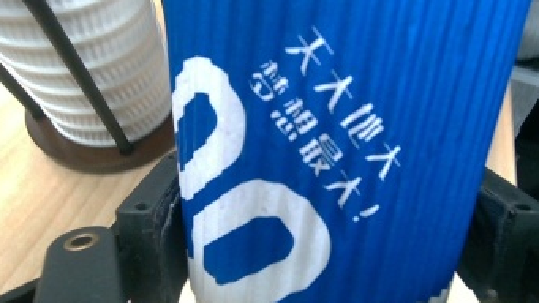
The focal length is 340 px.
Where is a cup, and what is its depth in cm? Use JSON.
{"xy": [342, 57], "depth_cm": 4.7}
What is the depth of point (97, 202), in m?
0.20
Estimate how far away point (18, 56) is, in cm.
14.8
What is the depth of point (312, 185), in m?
0.05
